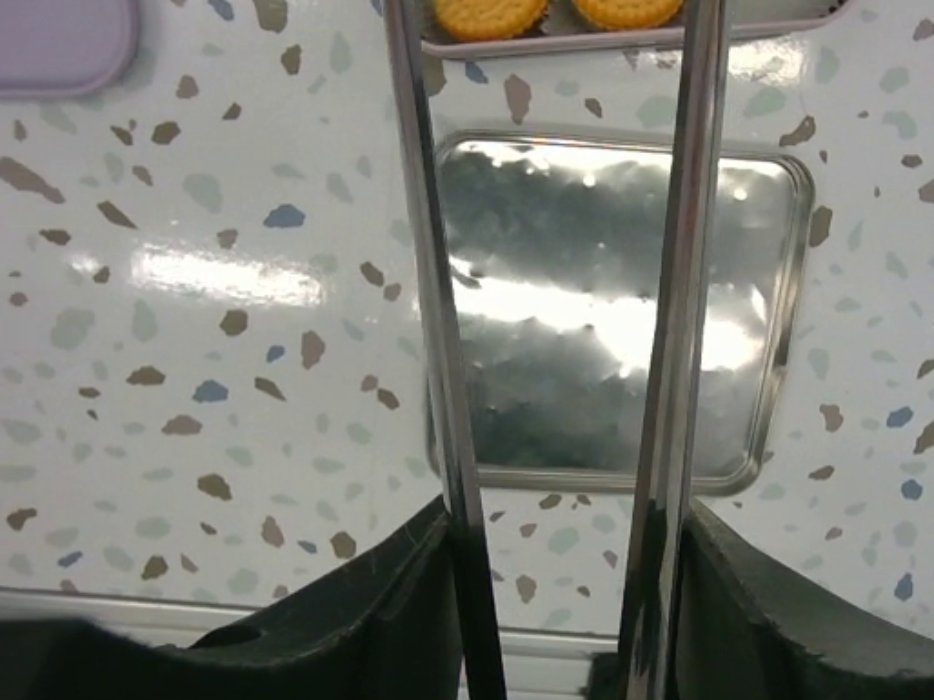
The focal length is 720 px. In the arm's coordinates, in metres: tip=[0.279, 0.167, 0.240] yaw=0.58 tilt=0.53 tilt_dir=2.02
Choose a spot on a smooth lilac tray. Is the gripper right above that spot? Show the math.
Smooth lilac tray: at (57, 30)
Going straight down, the gripper lands at: (539, 297)
Gap right in the image ~ -0.203 m
Gap up in the image ~ 0.120 m
Image right, in the arm's axes = (cos(yaw), sin(yaw)) = (cos(0.58), sin(0.58)) = (0.836, 0.548)
Image up, in the arm's axes = (-sin(yaw), cos(yaw)) = (-0.548, 0.836)
Move = gap right * image right + gap up * image up = -0.203 * (0.836, 0.548) + 0.120 * (-0.548, 0.836) = (-0.235, -0.011) m
Target = tip + move = (0.279, 0.167) + (-0.235, -0.011) = (0.044, 0.156) m
Distance to move = sqrt((-0.235)**2 + (-0.011)**2) = 0.235 m
Lined up (within 0.02 m)? 0.235 >= 0.02, so no
